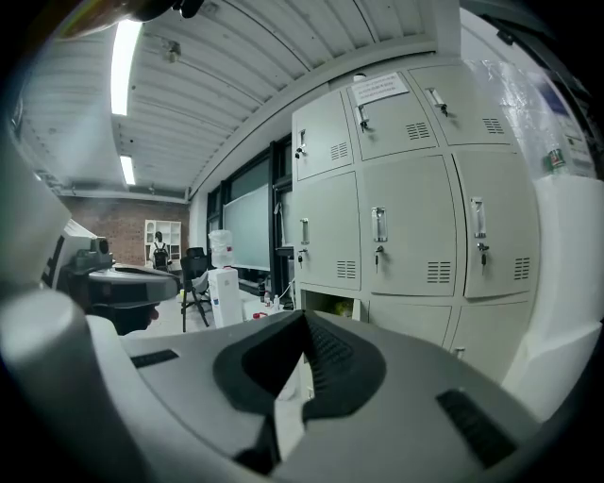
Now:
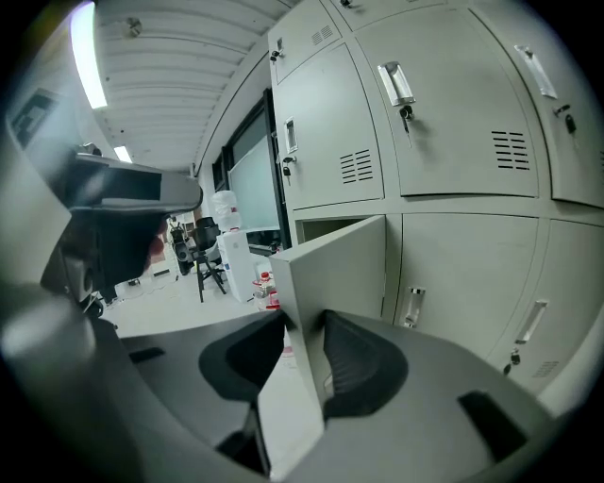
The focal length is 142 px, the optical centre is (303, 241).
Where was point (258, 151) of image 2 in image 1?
[257, 195]
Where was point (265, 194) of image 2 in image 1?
[259, 236]
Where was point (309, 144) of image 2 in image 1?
[317, 243]
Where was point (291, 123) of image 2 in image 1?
[305, 222]
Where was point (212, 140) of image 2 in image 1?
[214, 172]
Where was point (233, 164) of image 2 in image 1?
[230, 199]
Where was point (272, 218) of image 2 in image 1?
[263, 260]
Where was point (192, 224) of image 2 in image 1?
[178, 247]
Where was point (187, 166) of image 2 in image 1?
[183, 189]
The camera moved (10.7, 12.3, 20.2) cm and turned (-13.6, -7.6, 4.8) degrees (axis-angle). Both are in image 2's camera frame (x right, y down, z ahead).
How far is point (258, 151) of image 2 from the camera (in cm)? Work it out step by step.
In image 1: (257, 195)
Lens distortion: too large to triangulate
Depth ≈ 174.7 cm
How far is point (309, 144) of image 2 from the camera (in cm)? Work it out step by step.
In image 1: (317, 243)
Lens distortion: too large to triangulate
Depth ≈ 32.4 cm
